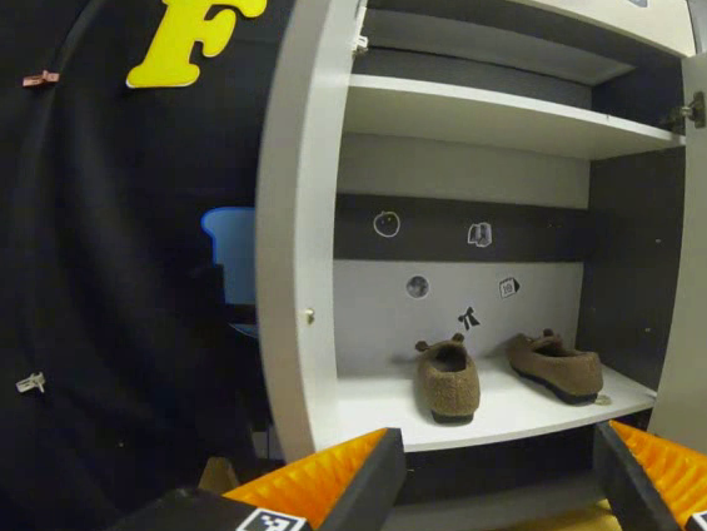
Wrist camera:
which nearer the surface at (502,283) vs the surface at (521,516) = The surface at (521,516)
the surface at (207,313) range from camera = 0.903 meters
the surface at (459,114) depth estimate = 0.472 meters
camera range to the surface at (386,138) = 0.631 meters
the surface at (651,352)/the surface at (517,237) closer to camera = The surface at (651,352)
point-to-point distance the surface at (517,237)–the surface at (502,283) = 0.097 meters
